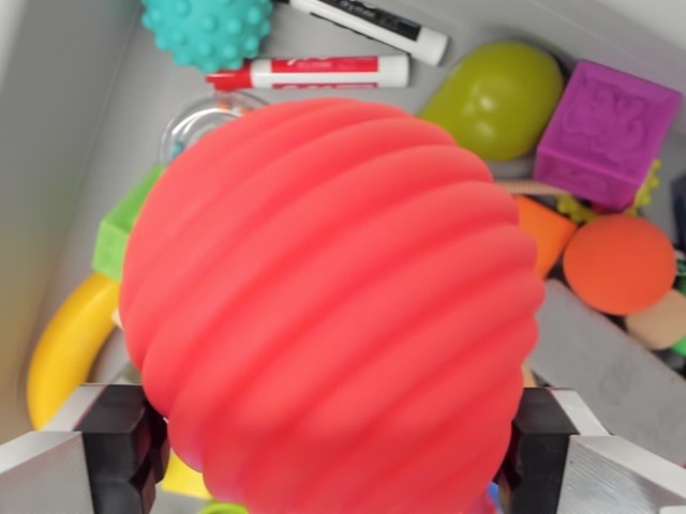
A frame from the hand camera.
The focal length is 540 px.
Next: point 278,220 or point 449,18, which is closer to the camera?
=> point 278,220
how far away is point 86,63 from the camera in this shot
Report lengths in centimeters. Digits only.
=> 29.6
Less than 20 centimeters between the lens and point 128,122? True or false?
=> False
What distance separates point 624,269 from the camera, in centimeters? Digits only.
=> 30.8
